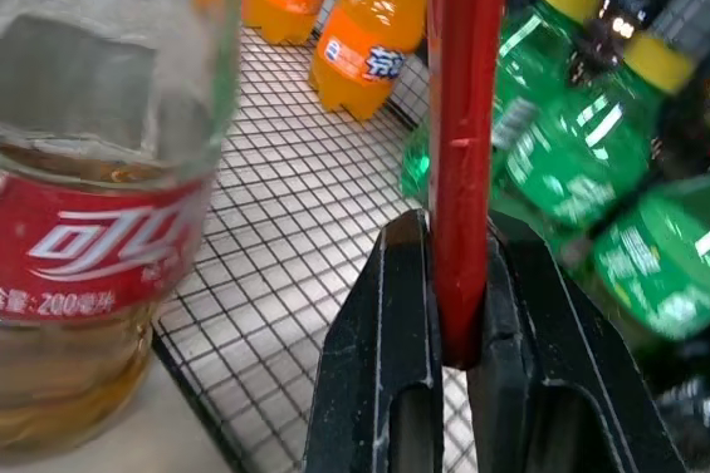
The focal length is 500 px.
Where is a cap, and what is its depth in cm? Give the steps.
Pixel: (651, 59)
Opposite edges: (629, 45), (686, 81)
Apparent size = √((686 - 629)² + (81 - 45)²) = 67 px
Physical size ≈ 3.0 cm
Depth = focal length × physical size / apparent size = 500 × 3.0 / 67 = 22.4 cm
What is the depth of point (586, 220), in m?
0.250
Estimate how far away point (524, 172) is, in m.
0.255
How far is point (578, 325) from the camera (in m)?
0.065
